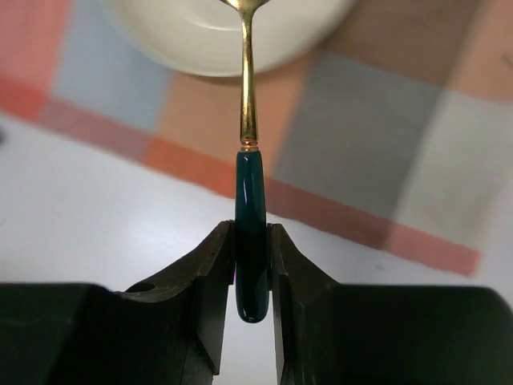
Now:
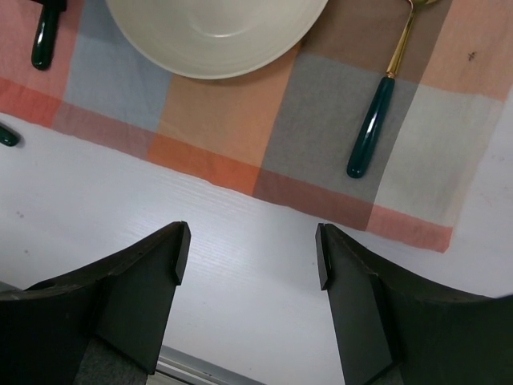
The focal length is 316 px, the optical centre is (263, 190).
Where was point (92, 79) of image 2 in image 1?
[81, 72]
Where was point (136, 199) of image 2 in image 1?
[127, 207]
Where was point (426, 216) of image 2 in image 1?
[451, 236]
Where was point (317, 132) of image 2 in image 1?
[333, 140]
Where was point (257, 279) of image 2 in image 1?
hidden
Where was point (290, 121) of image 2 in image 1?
[304, 127]
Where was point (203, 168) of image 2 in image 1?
[204, 175]
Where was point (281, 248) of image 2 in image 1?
hidden
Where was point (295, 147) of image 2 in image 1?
[309, 156]
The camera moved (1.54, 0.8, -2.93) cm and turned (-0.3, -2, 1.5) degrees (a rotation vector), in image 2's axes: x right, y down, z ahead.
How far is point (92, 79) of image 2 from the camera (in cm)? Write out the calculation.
Same point in image 1: (81, 72)
Lens distortion: small
Without the rotation = (81, 72) rotated by (0.3, 2, -1.5) degrees = (92, 77)
Disparity in y = 77 - 79 = -2 px, too small to triangulate
Depth ≈ 29.1 cm
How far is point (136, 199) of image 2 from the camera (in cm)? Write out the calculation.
Same point in image 1: (127, 207)
Lens distortion: small
Without the rotation = (127, 207) rotated by (0.3, 2, -1.5) degrees = (140, 208)
Disparity in y = 208 - 199 = 9 px, too small to triangulate
Depth ≈ 30.5 cm
